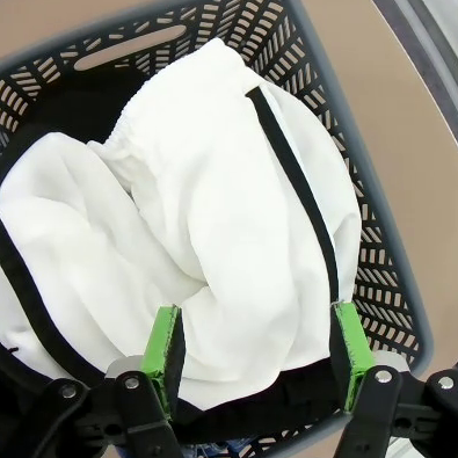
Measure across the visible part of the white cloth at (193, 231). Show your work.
Actual span ≈ 16.0 cm
Endpoints: (124, 109), (275, 375)
Span in the image = √((275 - 124)² + (375 - 109)²) = 306 px
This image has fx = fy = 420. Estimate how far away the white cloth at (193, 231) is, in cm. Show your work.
Distance = focal length · actual span / span in the image = 420 · 16.0 / 306 = 22.0 cm
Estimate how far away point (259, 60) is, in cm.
32.9
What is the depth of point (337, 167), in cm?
26.5
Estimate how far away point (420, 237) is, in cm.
41.7
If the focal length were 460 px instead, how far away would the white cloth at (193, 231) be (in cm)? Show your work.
Distance = focal length · actual span / span in the image = 460 · 16.0 / 306 = 24.1 cm
